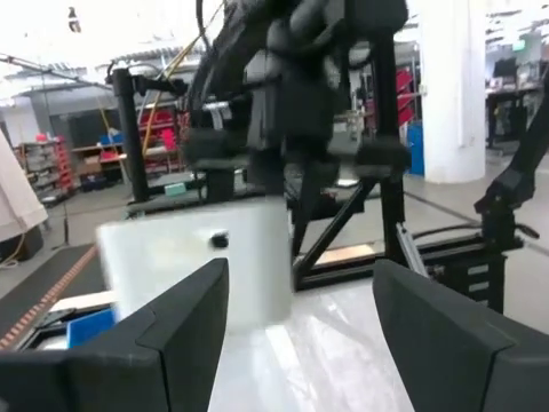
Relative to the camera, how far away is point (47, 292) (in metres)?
2.949

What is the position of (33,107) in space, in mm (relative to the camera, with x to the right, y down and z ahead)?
(-3117, -1281, 4712)

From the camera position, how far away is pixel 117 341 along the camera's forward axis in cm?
6.0

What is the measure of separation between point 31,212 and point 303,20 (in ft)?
1.173

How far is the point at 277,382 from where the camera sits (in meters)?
0.515

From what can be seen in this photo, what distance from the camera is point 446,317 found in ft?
0.231

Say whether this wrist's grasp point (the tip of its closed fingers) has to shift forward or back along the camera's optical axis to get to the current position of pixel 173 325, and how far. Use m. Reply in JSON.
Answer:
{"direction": "back", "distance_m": 0.044}

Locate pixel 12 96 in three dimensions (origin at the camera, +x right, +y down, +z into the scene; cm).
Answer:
(-333.7, -138.9, 461.8)

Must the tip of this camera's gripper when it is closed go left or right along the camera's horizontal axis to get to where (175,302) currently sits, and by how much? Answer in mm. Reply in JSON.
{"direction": "left", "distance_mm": 29}

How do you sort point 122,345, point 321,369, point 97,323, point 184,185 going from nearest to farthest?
1. point 122,345
2. point 321,369
3. point 97,323
4. point 184,185

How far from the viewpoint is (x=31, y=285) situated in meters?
3.133

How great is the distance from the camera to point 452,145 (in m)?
3.662

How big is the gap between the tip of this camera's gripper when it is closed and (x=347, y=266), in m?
0.733

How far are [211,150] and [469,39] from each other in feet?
12.747

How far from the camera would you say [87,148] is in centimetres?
495.6

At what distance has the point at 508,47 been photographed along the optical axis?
4358 millimetres

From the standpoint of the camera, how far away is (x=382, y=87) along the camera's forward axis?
66.6 cm

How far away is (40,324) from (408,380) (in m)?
0.849

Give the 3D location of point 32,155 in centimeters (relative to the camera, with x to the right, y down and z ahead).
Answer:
(-307.7, -64.7, 462.8)

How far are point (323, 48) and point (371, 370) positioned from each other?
0.434 metres

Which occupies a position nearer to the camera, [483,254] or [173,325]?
[173,325]

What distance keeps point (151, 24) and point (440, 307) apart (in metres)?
5.442

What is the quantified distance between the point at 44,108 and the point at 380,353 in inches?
215.80

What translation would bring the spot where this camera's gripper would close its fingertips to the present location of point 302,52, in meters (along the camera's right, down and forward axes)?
(0.012, -0.133, 0.163)

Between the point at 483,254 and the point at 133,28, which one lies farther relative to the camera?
the point at 133,28

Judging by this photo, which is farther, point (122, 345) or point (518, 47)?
point (518, 47)

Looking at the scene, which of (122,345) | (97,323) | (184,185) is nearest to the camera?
(122,345)
